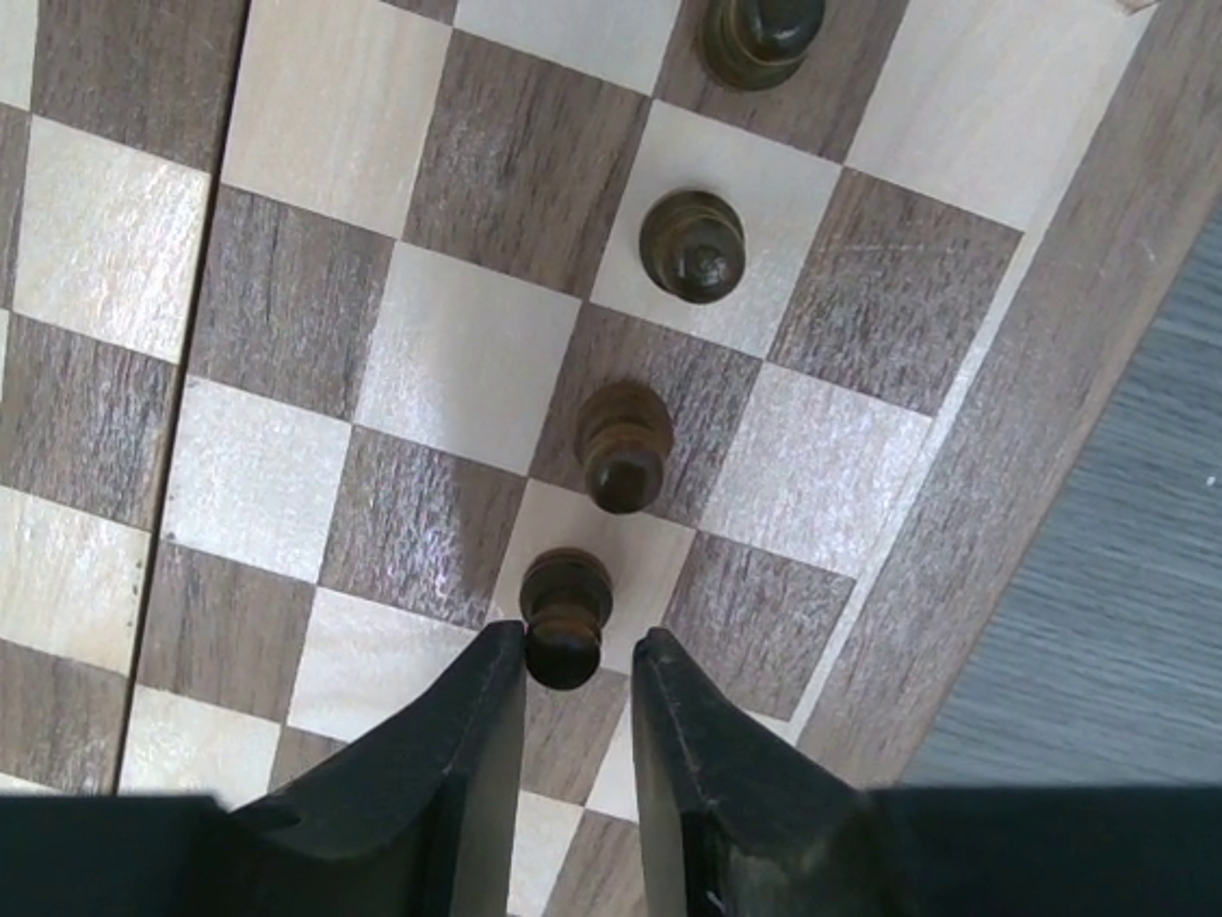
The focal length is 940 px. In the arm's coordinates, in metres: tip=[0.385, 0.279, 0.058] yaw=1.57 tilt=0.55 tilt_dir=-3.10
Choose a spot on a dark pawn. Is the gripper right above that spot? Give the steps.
Dark pawn: at (566, 618)
Going straight down, the gripper lands at: (572, 645)
Offset right in the image ~ 0.000 m
Offset up in the image ~ 0.006 m
Image right, in the arm's axes = (cos(yaw), sin(yaw)) = (cos(1.57), sin(1.57)) = (0.001, 1.000)
Image up, in the arm's axes = (-sin(yaw), cos(yaw)) = (-1.000, 0.001)
Move = offset right * image right + offset up * image up = 0.000 * (0.001, 1.000) + 0.006 * (-1.000, 0.001) = (-0.006, 0.000) m
Target = tip + move = (0.385, 0.279) + (-0.006, 0.000) = (0.379, 0.279) m
Length of the move = sqrt((-0.006)**2 + 0.000**2) = 0.006 m
Lined up (within 0.02 m)? 0.006 < 0.02, so yes
